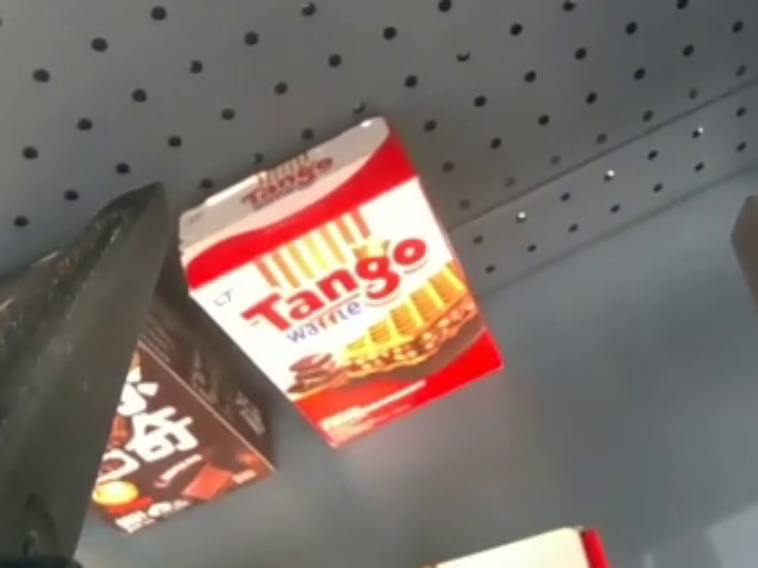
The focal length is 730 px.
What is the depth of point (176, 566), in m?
0.357
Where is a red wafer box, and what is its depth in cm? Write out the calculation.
Pixel: (329, 282)
Endpoints: (233, 341), (446, 237)
Span in the image = sqrt((446 - 233)^2 + (341 - 237)^2) = 237 px
Physical span: about 9.8 cm
Distance = focal length * physical span / span in the image = 730 * 9.8 / 237 = 30.2 cm
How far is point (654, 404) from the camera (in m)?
0.327
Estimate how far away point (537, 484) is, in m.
0.321
